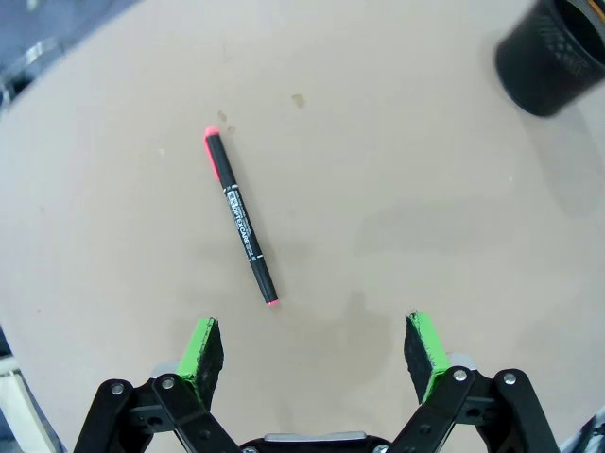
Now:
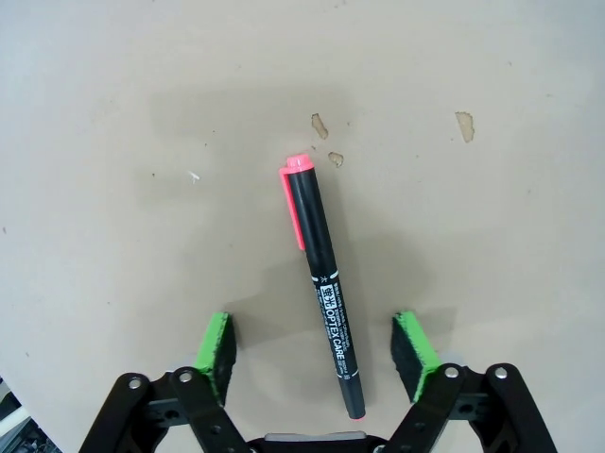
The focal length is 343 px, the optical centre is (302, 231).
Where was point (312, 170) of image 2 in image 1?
[218, 134]
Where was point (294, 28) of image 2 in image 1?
[208, 74]
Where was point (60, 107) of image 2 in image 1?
[90, 128]
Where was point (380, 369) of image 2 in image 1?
[281, 260]
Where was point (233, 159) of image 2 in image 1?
[182, 139]
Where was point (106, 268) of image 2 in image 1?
[109, 217]
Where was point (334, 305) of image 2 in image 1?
[236, 204]
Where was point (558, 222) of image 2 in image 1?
[381, 139]
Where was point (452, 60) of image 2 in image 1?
[287, 70]
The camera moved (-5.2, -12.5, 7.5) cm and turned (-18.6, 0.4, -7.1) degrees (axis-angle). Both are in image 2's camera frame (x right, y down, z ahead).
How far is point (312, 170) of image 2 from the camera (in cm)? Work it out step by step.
In image 1: (218, 134)
Lens distortion: small
With the camera's turn undone = (218, 134) rotated by (18.6, -0.4, 7.1) degrees = (223, -16)
Shift in y = -16 - 170 = -186 px
Pixels from centre = -16 - 231 = -247 px
Depth = (focal length * move down - pixels from centre * move ahead) / shift = (343 * (-12.5) - (-247) * 7.5) / (-186) = (-4287.5 - (-1852.5)) / (-186) = -2435 / (-186) = 13.1 cm
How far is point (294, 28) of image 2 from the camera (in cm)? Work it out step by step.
In image 1: (208, 74)
Lens distortion: too large to triangulate
Estimated depth ≈ 11.4 cm
